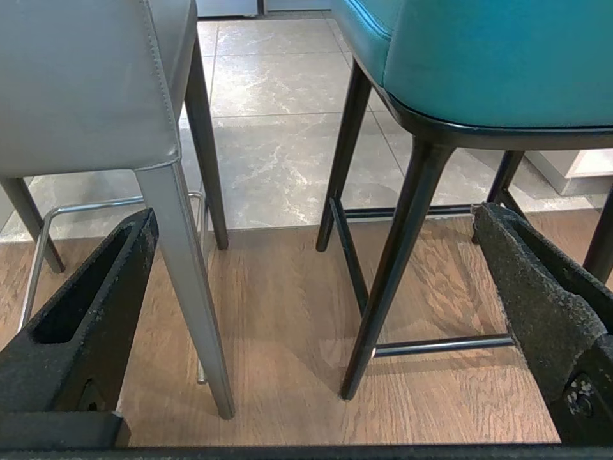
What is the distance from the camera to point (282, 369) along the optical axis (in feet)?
2.61

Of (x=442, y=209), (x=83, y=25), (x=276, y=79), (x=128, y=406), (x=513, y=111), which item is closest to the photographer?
(x=83, y=25)

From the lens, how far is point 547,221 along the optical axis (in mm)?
1123

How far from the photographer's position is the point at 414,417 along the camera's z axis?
74.0cm

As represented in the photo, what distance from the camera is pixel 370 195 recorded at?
3.868 ft

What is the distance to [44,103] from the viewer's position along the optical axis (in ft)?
0.99

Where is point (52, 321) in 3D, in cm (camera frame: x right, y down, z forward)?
(-5.0, 1.8, 7.8)

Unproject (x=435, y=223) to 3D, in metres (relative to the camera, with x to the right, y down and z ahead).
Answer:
(0.341, -0.016, 1.104)

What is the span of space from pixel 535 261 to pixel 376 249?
94.9 centimetres

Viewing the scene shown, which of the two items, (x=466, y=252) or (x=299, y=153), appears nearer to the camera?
(x=466, y=252)

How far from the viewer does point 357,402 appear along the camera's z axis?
2.478ft

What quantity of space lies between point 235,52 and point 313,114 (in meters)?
0.69

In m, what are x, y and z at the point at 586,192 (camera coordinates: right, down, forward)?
(0.805, -0.108, 1.211)

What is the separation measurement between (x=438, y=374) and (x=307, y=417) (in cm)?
26.7

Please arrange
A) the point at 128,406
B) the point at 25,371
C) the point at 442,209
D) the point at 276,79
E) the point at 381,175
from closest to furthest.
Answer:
1. the point at 25,371
2. the point at 128,406
3. the point at 442,209
4. the point at 381,175
5. the point at 276,79

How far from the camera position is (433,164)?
46.7cm

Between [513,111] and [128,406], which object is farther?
[128,406]

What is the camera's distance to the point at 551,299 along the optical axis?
8.5cm

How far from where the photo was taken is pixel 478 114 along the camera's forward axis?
38.1 centimetres

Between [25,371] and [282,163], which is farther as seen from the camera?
[282,163]

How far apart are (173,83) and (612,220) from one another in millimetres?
585

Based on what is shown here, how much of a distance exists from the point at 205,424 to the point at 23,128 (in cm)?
58.5

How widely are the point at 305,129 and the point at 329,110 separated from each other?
0.540 feet
